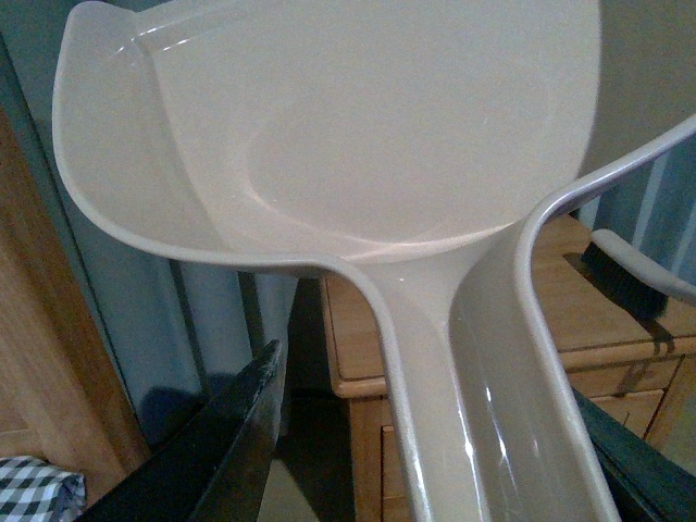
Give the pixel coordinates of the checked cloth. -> (38, 489)
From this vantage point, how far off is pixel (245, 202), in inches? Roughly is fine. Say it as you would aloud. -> Seven inches
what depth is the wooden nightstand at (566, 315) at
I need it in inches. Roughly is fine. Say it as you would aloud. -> Twenty-two inches
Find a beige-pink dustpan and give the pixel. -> (370, 131)
